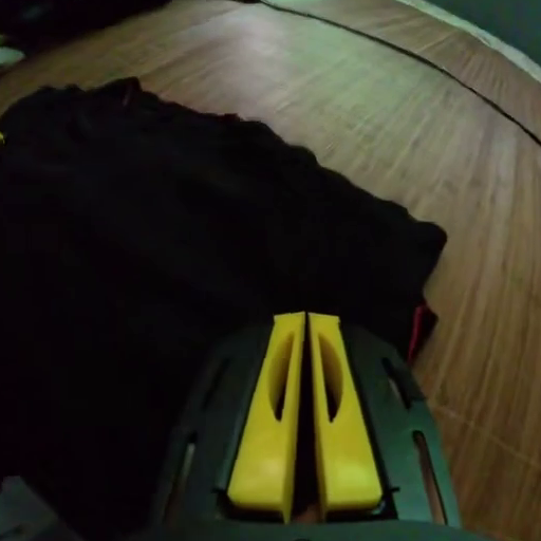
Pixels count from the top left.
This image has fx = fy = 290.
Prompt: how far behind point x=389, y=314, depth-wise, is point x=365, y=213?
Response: 43 mm.

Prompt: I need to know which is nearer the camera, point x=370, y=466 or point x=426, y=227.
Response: Point x=370, y=466.

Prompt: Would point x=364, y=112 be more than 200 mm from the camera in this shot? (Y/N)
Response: Y.

